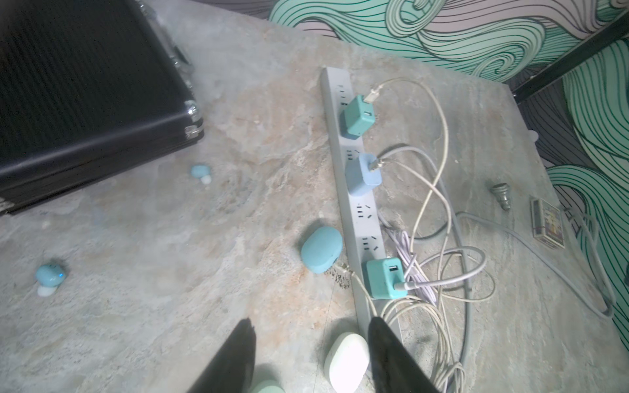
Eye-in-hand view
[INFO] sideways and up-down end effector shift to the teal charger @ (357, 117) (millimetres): right 66, up 46
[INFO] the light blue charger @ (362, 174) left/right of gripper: right
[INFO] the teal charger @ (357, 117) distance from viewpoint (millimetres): 306
